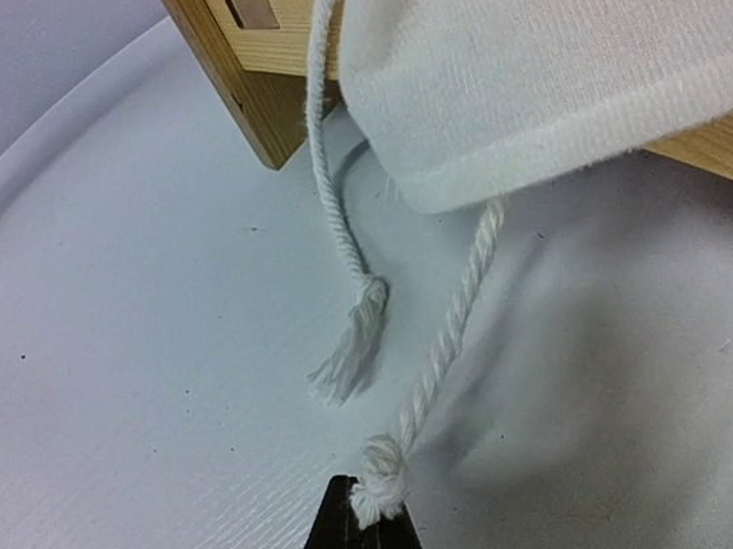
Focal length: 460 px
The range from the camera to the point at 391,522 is 74 mm.
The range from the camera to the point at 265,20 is 130 mm.
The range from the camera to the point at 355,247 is 160 mm.
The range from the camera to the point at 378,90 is 95 mm.
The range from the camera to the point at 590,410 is 110 mm.
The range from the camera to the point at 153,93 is 292 mm.
